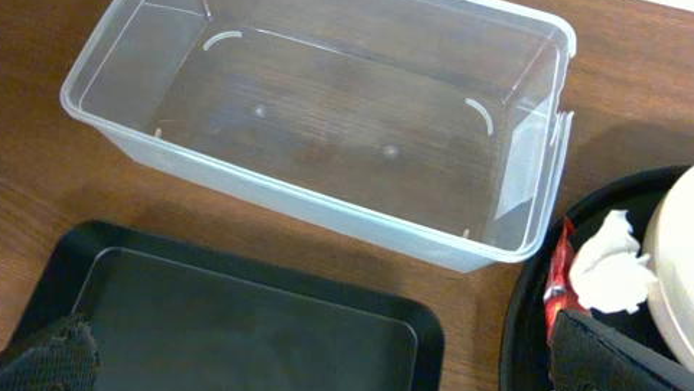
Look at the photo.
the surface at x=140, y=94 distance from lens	37.0 centimeters
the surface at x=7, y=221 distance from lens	35.8 centimeters
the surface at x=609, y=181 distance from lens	39.6 centimeters
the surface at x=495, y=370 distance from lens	33.9 centimeters
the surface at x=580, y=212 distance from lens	36.0 centimeters
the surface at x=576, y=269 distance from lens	33.2 centimeters
